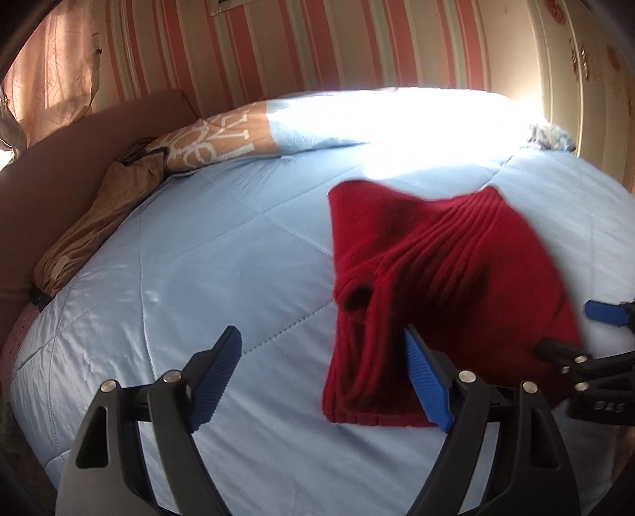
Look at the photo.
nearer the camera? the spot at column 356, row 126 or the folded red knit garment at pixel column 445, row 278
The folded red knit garment at pixel column 445, row 278, it seems.

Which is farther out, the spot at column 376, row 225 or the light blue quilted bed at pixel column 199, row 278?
The light blue quilted bed at pixel column 199, row 278, it's more distant.

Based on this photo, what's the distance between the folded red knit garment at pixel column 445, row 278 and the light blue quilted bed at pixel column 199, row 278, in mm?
Around 288 mm, point to point.

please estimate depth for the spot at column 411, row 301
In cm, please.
13.0 cm or so.

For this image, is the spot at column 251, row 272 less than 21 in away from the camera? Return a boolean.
True

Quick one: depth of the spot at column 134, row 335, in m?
Its depth is about 0.227 m.

